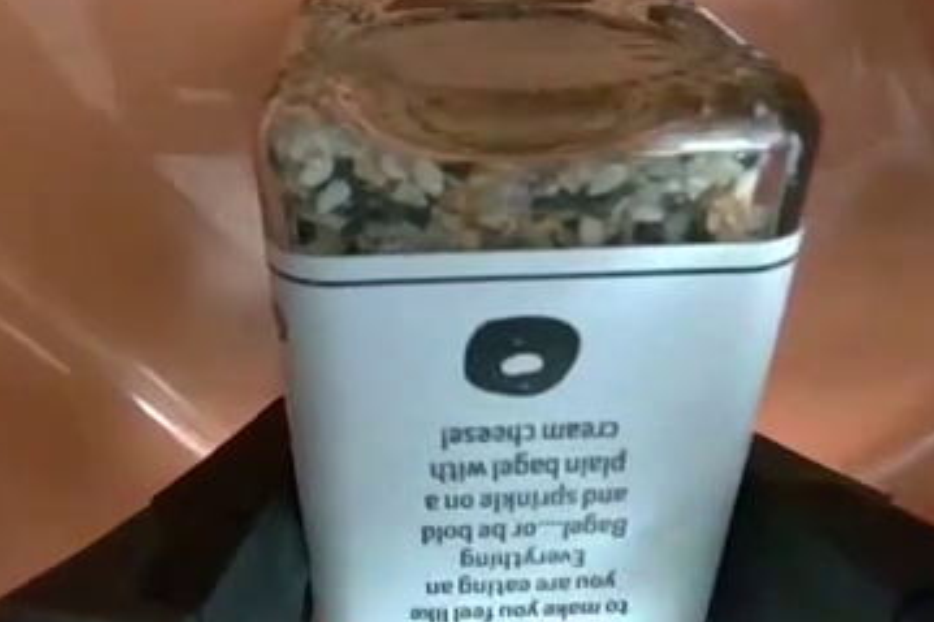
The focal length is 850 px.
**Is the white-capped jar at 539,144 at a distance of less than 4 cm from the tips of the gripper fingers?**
No.

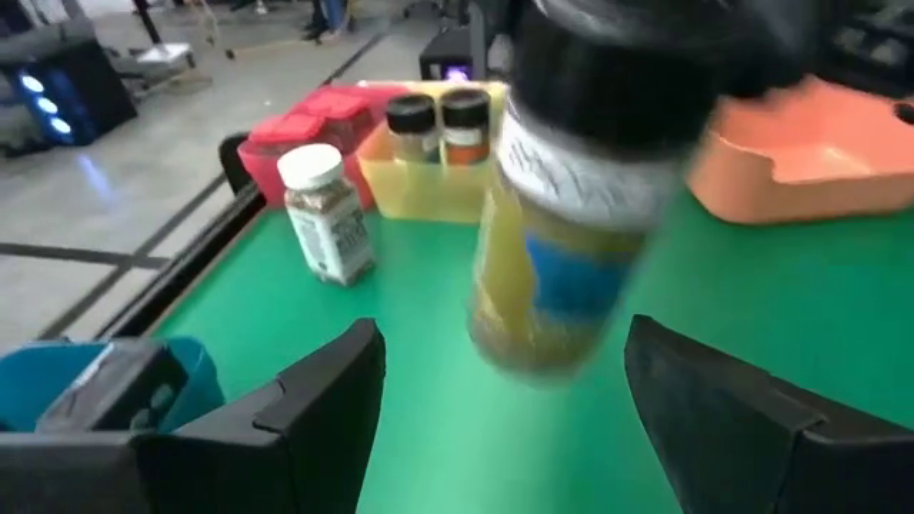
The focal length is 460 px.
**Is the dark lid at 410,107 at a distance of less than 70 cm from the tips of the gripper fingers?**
Yes.

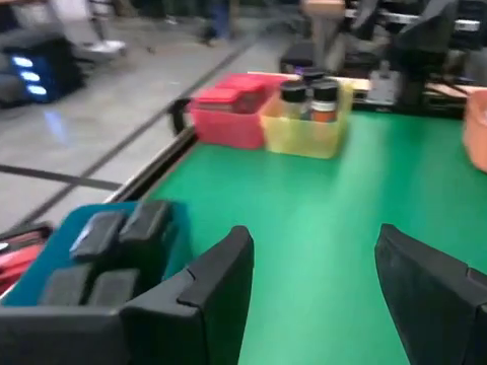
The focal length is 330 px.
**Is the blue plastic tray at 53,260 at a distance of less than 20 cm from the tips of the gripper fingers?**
No.

